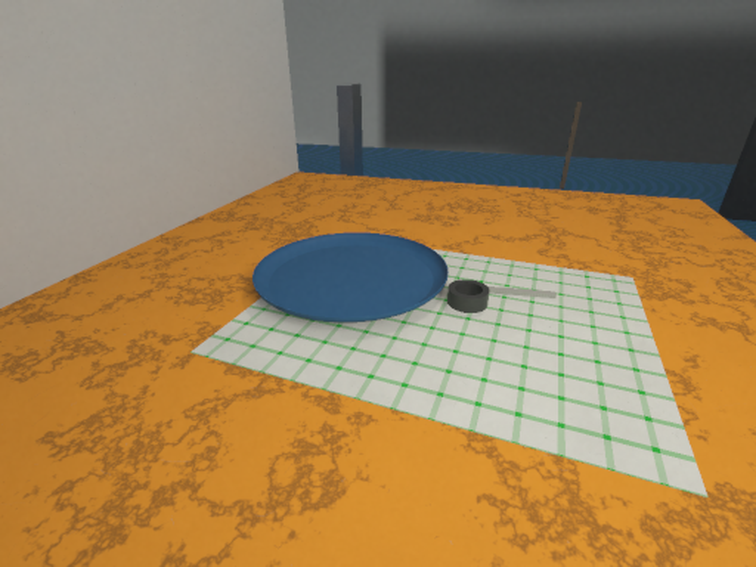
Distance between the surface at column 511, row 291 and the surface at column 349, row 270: 21 cm
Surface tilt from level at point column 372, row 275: 0 degrees
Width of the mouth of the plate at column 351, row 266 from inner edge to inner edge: 25 cm
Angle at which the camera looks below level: 28 degrees
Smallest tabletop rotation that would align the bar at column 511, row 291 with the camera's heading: 79 degrees
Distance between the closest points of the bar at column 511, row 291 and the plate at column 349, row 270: 2 cm
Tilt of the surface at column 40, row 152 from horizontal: 90 degrees
